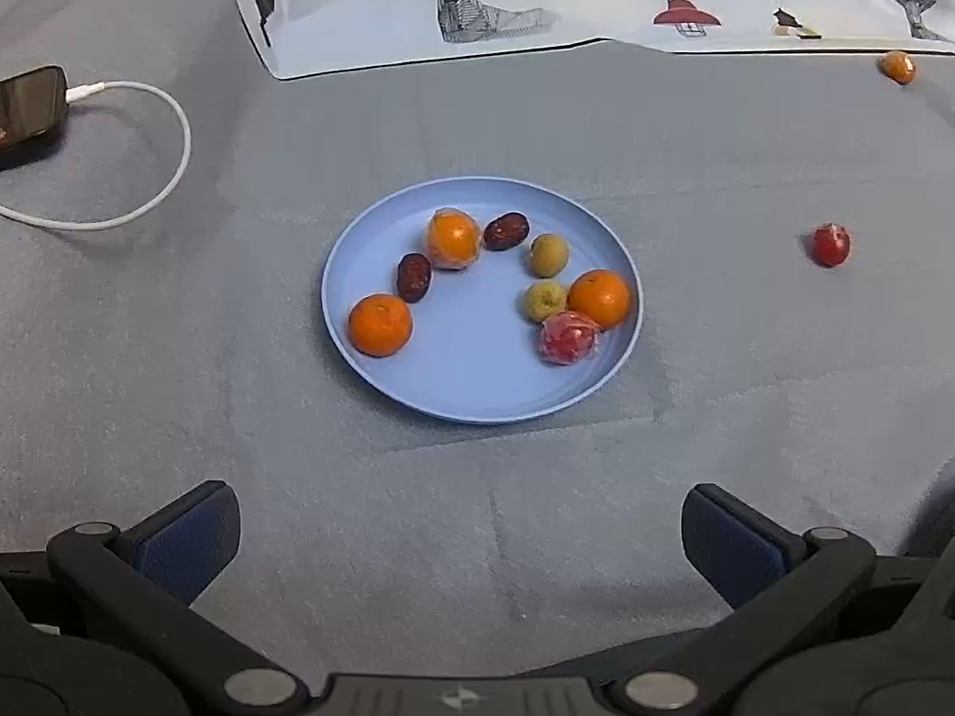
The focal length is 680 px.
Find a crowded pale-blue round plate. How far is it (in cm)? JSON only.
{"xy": [467, 363], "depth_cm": 40.6}
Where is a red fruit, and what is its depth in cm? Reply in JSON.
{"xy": [569, 335], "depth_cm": 39.4}
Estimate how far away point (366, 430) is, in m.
0.376
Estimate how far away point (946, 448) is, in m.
0.362
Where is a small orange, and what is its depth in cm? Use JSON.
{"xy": [381, 322], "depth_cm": 39.2}
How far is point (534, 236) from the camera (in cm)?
46.6
